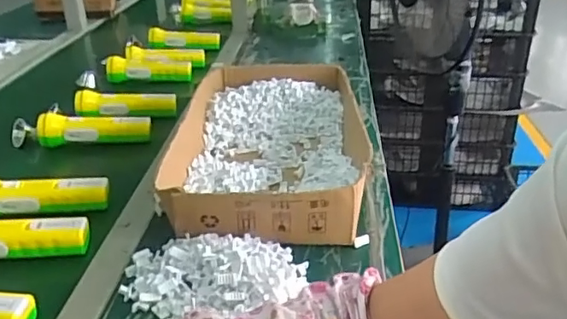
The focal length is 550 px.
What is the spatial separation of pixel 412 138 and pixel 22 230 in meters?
1.50

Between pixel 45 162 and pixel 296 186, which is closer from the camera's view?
pixel 296 186

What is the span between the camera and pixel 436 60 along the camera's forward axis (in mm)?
1252

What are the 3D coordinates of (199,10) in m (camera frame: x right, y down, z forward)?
(-0.239, -0.426, 1.605)

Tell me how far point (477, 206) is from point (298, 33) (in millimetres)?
1009

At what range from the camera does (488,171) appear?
1.94 metres

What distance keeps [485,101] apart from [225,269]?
147.1 centimetres

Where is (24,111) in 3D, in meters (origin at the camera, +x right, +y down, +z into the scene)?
(-0.760, -0.141, 1.662)

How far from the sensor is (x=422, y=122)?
188.5 cm

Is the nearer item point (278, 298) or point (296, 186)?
point (278, 298)

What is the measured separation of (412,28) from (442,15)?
28.54 inches

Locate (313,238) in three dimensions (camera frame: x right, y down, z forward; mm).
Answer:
(35, 90, 625)

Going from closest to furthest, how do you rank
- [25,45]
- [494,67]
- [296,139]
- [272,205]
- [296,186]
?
[272,205] → [296,186] → [296,139] → [25,45] → [494,67]

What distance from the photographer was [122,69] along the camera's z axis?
44.60 inches

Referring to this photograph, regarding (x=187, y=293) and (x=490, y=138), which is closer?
(x=187, y=293)

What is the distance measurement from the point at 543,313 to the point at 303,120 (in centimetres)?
62.0

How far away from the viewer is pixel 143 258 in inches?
23.57

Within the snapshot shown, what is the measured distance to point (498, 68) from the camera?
1.79 metres

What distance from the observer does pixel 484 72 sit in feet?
5.82

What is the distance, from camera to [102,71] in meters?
1.14

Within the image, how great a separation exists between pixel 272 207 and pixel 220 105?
0.33m

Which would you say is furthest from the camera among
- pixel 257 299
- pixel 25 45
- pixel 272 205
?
pixel 25 45

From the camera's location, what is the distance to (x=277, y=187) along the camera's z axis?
73.7 cm
